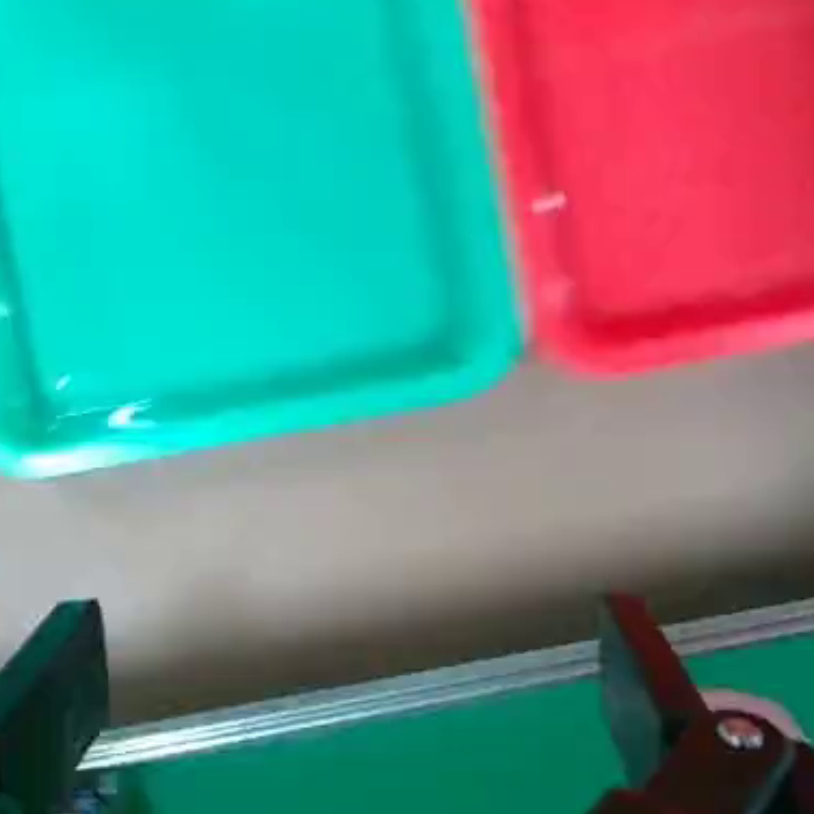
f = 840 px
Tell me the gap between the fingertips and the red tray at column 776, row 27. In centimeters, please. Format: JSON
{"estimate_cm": 35.8}
